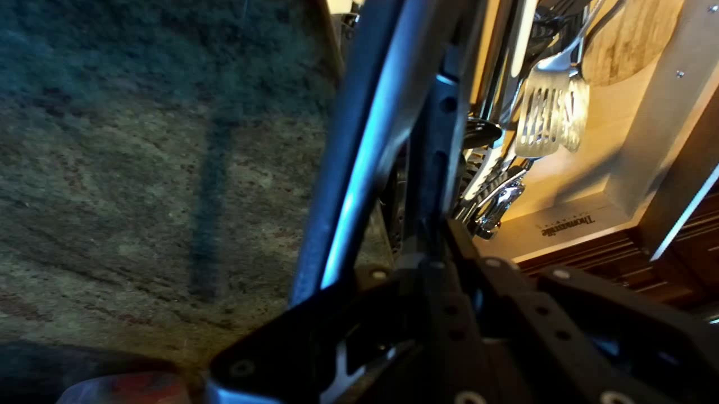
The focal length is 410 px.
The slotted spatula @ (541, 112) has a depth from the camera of 459 mm.
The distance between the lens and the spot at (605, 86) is 477 mm.
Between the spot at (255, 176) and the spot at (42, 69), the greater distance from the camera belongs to the spot at (255, 176).
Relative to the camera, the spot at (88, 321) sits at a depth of 323 mm.
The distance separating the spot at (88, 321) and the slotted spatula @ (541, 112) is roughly 477 mm.
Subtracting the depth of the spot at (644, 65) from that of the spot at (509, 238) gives 183 mm.
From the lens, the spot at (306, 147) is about 242 mm away.
